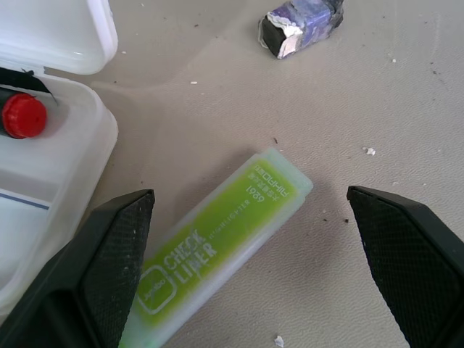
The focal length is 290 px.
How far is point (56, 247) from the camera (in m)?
0.094
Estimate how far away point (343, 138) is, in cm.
12.0
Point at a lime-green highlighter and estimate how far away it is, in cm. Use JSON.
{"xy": [218, 254], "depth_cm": 9.0}
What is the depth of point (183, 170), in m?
0.114
